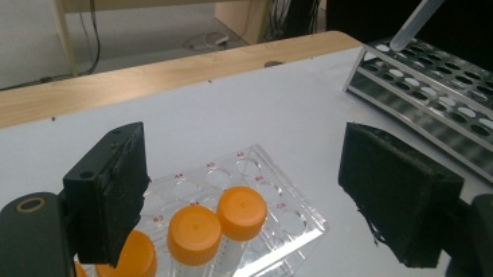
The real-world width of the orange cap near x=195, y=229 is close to 1.9 cm.
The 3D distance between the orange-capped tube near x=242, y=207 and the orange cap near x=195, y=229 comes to 2.2 cm.
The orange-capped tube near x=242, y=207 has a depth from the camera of 12.1 cm.
